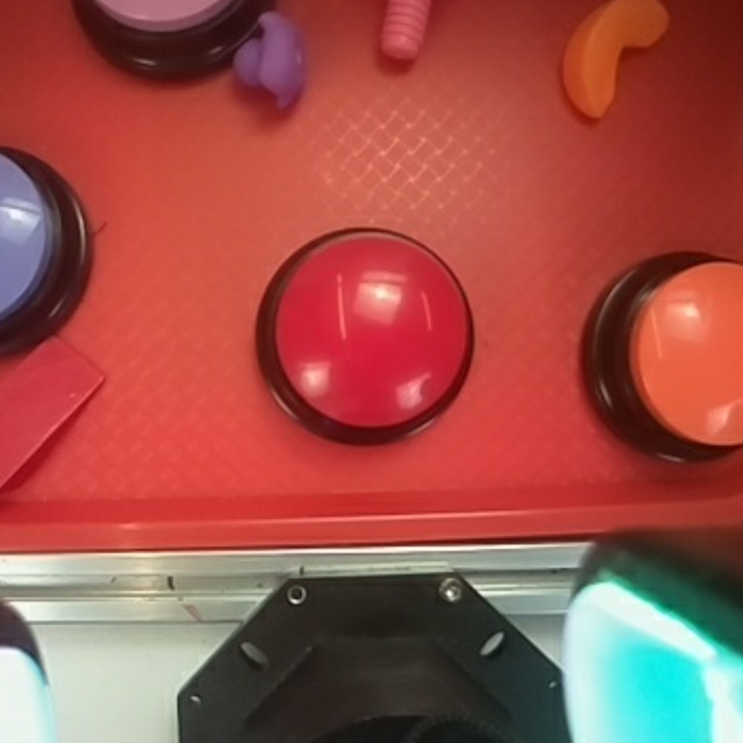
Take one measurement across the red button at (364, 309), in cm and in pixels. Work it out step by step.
Actual size ≈ 8.5 cm
Edges: (364, 231), (364, 444)
Apparent size = 444 − 231 = 213 px
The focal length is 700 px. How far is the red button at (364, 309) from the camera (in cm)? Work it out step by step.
Distance from the camera = focal length × actual size / apparent size = 700 × 8.5 / 213 = 27.9 cm
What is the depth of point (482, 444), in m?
0.295
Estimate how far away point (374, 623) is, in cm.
27.4
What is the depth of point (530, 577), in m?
0.293
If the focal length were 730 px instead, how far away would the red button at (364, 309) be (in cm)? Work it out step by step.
Distance from the camera = focal length × actual size / apparent size = 730 × 8.5 / 213 = 29.1 cm
